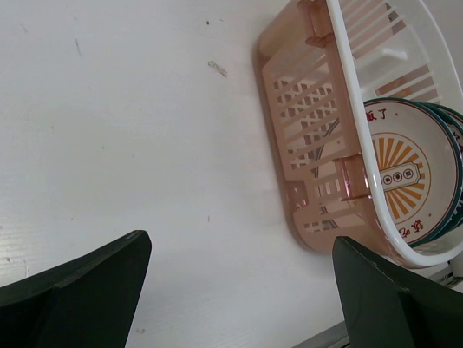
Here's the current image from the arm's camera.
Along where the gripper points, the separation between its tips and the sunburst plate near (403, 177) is 21.8 centimeters.
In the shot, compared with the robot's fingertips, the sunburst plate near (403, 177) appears higher.
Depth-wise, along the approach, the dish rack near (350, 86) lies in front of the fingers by 23.2 centimeters.
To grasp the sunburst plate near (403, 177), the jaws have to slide right.
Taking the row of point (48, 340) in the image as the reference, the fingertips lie above it.
